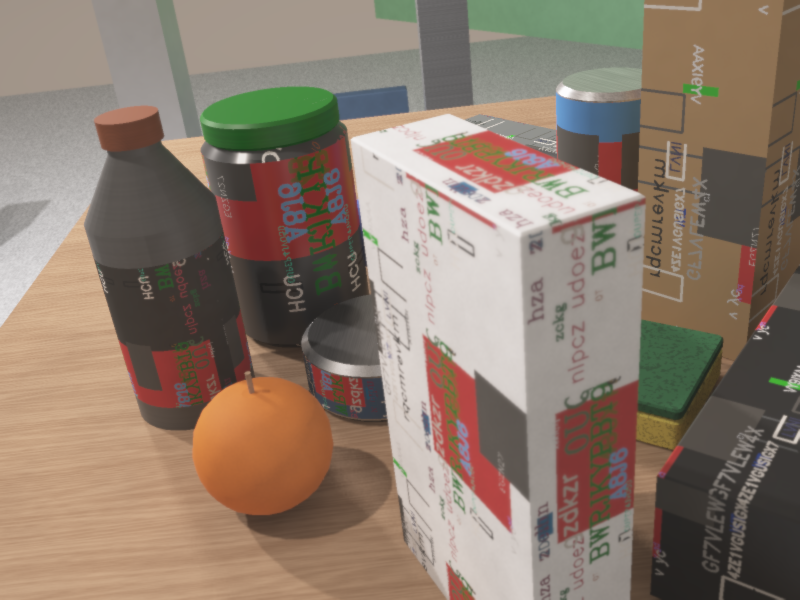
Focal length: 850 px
(1) Can you tell how far the bottle seen at x=164, y=272 is from the camera (inches)? Tell me briefly.
Solution: That's 16.1 inches.
(2) What is the range offset of the spot at pixel x=194, y=239 behind the box seen at x=505, y=358 (inches)? Tell me briefly.
Solution: About 7.3 inches.
(3) Can you estimate how far the bottle seen at x=164, y=272 is from the box seen at x=505, y=358 (inches)? Tell me briefly.
Solution: Straight line: 9.2 inches.
(4) Tell me which of the spot at pixel x=592, y=15 and the jar seen at x=285, y=207 sits nearer to the lens. Tell me briefly.
Solution: The nearer one is the jar seen at x=285, y=207.
